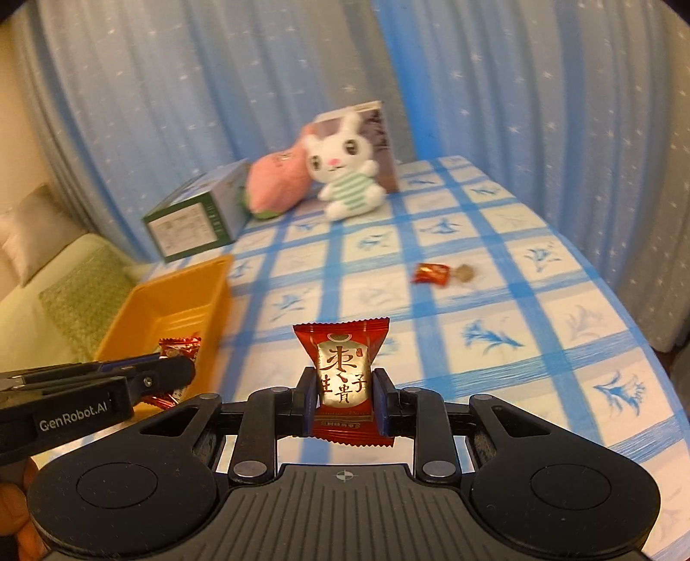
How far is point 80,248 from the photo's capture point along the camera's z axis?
110.9cm

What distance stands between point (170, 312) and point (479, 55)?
84.4 cm

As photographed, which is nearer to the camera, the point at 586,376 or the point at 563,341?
the point at 586,376

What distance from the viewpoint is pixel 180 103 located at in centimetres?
78.2

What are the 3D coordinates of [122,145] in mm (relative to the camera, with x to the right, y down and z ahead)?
(-903, -626, 981)

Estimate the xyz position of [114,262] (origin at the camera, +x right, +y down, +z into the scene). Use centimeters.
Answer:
(-100.4, -16.0, 115.5)

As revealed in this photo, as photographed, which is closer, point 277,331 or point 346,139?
point 277,331

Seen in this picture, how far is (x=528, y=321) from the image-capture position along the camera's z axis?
0.309 metres

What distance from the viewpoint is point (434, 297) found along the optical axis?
1.246 feet

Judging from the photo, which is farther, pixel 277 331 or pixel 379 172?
pixel 379 172

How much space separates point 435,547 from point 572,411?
0.875ft

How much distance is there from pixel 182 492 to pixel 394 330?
0.323m

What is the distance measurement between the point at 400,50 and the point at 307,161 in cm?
41.4

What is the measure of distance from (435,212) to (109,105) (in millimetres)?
1288

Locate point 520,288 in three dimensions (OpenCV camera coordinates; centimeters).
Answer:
(21.3, -1.2, 34.8)

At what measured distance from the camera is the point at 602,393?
0.708 feet

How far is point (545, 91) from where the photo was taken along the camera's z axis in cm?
52.9

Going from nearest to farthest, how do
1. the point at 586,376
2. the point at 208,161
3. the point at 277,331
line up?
the point at 586,376 < the point at 277,331 < the point at 208,161

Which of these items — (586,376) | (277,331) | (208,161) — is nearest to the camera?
(586,376)

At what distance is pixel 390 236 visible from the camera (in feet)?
1.652

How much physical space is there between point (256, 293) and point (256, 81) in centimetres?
65.3

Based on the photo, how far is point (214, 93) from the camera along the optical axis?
79.1 centimetres

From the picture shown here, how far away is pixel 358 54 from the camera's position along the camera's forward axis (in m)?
0.598
